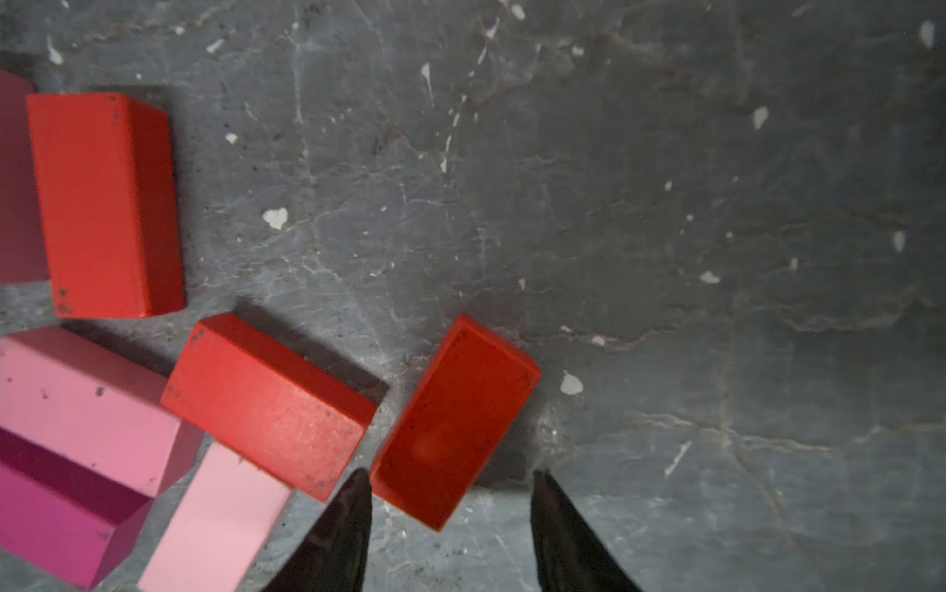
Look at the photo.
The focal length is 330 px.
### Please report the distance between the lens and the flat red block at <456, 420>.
~102 millimeters

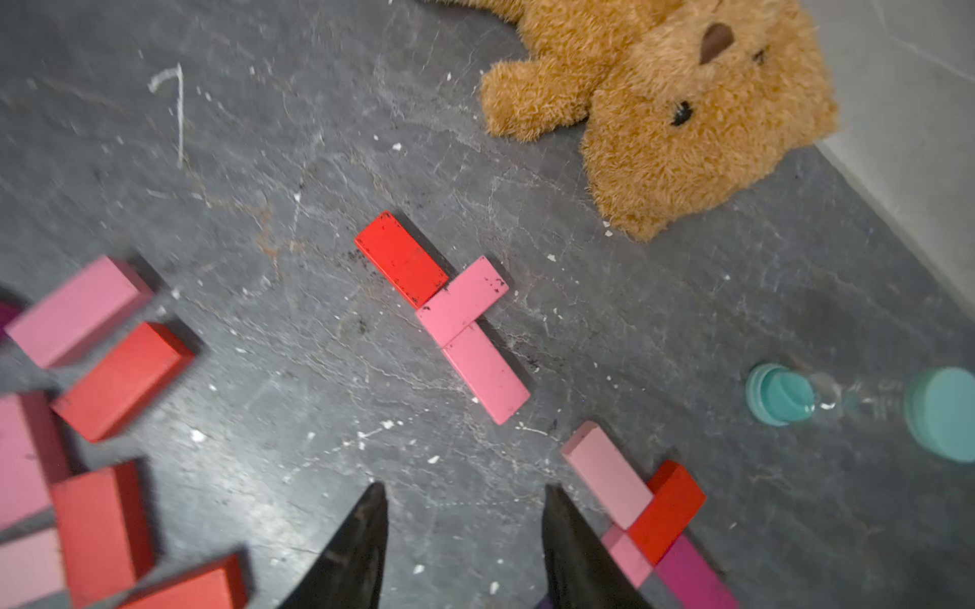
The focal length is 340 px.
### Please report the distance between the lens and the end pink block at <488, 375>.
~226 millimeters

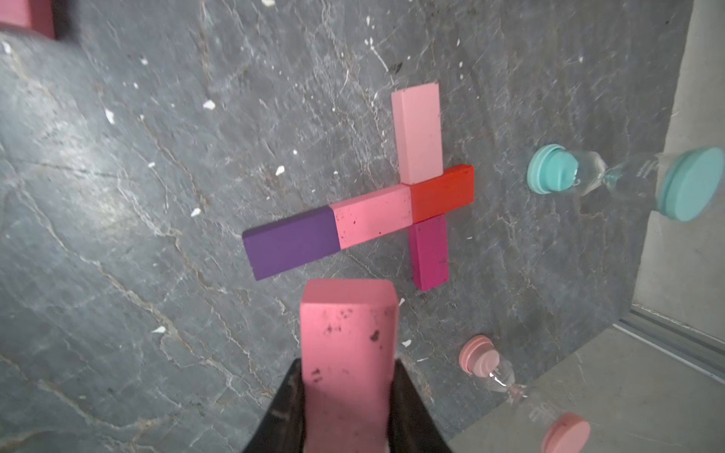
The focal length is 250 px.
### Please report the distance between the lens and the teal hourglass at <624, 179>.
~184 millimeters

